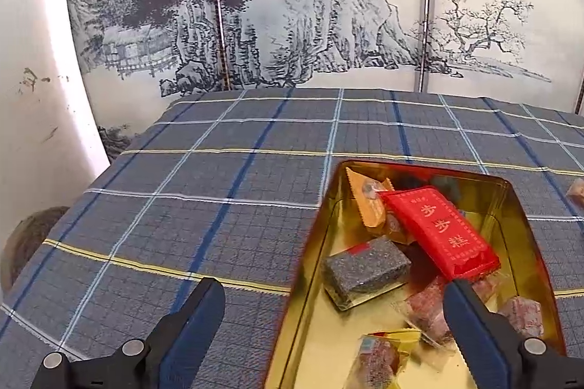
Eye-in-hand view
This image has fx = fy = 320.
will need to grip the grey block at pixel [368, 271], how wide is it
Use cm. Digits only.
4.0
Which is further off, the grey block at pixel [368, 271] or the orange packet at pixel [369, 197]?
orange packet
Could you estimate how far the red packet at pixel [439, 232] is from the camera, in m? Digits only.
0.242
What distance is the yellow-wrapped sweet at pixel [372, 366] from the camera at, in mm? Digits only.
171
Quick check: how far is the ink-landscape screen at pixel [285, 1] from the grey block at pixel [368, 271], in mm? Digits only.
657
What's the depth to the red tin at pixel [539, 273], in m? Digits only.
0.197
